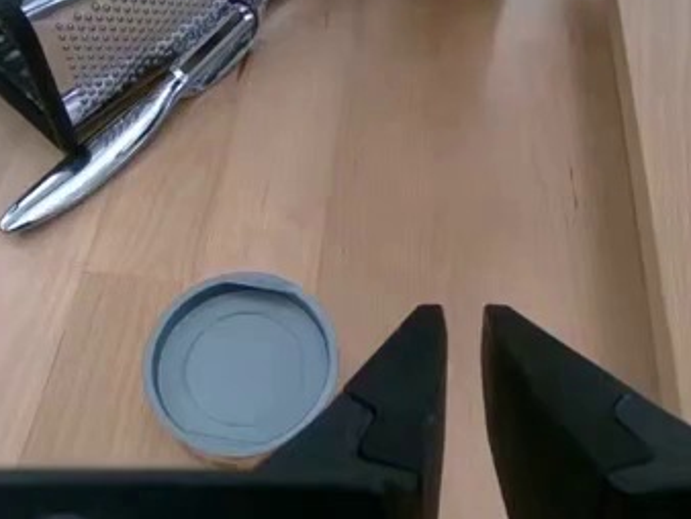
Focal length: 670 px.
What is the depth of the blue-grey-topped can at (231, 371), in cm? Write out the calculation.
Actual size ≈ 6.3 cm
Edges: (166, 426), (316, 302)
Size in pixels = √((316 − 166)² + (426 − 302)²) = 195 px
Depth = focal length × actual size ÷ size in pixels = 670 × 6.3 ÷ 195 = 21.6 cm
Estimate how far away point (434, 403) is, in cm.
7.4
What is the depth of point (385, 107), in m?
0.33
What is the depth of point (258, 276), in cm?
23.8
